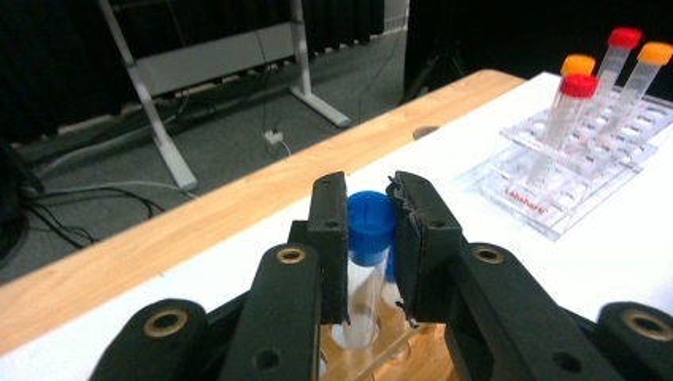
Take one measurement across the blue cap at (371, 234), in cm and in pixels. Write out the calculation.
Physical size ≈ 2.1 cm
Edge pixels: (371, 191), (371, 265)
Size in the image = 265 - 191 = 74 px
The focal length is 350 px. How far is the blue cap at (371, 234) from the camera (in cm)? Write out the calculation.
Depth = focal length × physical size / size in the image = 350 × 2.1 / 74 = 9.9 cm
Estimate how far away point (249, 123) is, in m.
1.703
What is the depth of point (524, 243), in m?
0.291
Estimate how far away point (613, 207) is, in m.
0.317
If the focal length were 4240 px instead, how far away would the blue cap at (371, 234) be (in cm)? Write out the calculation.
Depth = focal length × physical size / size in the image = 4240 × 2.1 / 74 = 120.3 cm
